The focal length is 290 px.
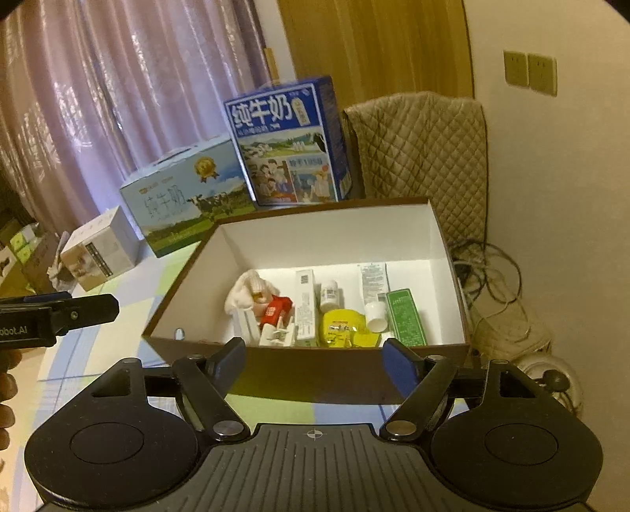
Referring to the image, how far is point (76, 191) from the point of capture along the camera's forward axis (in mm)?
1275

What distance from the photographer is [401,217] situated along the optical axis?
41.1cm

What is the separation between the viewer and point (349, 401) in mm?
307

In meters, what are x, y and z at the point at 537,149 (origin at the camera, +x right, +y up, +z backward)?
(0.544, 0.301, -0.518)

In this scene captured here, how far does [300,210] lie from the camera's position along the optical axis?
1.430 ft

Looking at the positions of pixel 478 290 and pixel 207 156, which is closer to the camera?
pixel 207 156

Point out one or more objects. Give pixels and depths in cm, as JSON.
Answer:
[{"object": "box", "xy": [307, 378], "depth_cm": 27.9}, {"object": "quilted cover", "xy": [421, 158], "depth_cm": 69.8}, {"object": "fan", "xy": [551, 378], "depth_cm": 33.6}]

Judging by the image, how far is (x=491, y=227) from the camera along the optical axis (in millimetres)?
826

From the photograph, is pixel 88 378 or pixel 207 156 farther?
pixel 207 156

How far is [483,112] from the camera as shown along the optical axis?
65.5 cm

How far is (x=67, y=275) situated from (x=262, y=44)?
1405mm

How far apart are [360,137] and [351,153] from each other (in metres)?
0.049

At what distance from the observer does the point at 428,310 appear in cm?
38.6

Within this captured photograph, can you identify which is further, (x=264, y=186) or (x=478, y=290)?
(x=478, y=290)

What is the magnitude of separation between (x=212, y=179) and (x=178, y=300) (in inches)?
12.99

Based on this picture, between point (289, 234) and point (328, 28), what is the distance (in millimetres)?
512

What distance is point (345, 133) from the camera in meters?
0.641

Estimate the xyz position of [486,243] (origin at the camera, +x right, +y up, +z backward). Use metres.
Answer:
(0.575, 0.098, -0.859)
